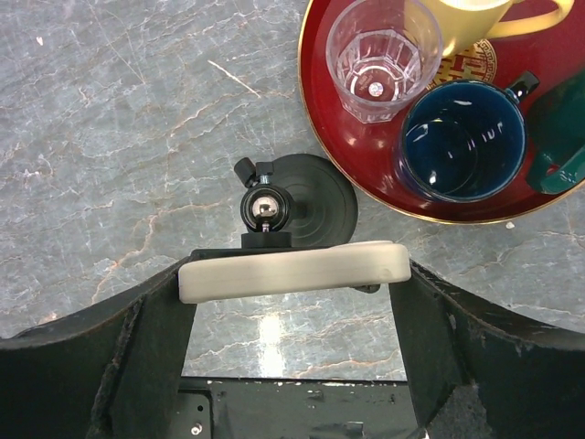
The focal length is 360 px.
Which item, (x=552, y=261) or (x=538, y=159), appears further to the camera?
(x=552, y=261)

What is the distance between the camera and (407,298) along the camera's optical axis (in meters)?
0.124

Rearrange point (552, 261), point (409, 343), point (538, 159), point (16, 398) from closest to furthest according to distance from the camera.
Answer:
point (16, 398) → point (409, 343) → point (538, 159) → point (552, 261)

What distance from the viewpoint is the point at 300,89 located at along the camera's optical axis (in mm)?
333

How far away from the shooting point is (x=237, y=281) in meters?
0.117

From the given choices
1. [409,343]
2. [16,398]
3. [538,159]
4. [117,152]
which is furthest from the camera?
[117,152]

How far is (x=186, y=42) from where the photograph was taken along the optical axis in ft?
1.234

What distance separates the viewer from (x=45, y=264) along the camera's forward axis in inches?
15.76

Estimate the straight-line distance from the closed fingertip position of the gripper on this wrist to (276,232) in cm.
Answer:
3.8

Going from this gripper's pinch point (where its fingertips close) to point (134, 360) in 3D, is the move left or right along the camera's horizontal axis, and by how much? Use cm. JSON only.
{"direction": "left", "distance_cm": 4.0}

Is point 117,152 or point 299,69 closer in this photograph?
point 299,69

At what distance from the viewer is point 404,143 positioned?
0.263 meters

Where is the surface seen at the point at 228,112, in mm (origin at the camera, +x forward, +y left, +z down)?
(371, 72, -112)

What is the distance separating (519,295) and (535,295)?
0.014 m

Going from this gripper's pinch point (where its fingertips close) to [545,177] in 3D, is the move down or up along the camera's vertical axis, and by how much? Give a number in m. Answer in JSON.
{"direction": "up", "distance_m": 0.049}

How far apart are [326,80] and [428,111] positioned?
111 mm

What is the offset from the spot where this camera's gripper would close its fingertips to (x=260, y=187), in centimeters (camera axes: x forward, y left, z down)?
(4.2, 1.8, -3.6)

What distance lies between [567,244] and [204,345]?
37.0cm

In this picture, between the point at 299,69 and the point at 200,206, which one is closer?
the point at 299,69

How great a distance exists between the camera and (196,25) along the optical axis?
37.5 centimetres

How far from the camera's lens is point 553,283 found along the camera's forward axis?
1.090 ft

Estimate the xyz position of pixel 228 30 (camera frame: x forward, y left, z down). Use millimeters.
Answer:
(370, 72, -198)

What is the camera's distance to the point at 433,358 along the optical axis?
10.1 cm

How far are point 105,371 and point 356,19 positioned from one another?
28.9 centimetres

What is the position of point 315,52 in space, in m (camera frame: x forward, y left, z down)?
(0.354, -0.018, -0.167)

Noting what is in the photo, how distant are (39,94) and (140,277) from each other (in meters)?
0.237

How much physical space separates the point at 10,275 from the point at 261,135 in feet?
1.087
